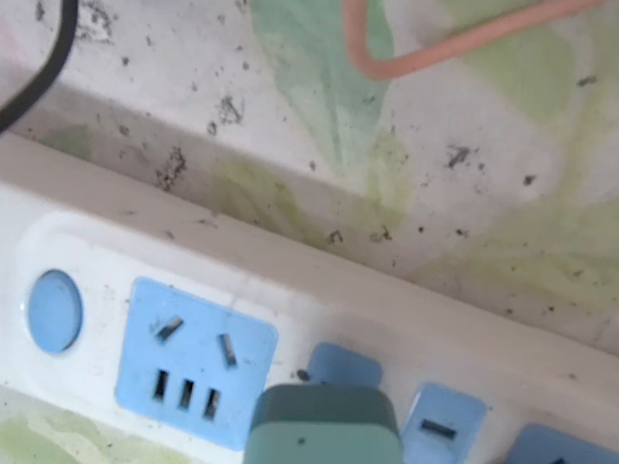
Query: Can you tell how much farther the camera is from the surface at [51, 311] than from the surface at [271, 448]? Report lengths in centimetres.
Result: 4.4
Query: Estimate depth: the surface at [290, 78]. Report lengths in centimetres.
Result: 14.0
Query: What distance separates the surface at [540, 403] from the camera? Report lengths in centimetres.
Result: 12.1
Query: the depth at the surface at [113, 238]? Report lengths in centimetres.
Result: 12.7
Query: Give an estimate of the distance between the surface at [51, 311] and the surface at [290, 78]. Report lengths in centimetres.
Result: 7.5
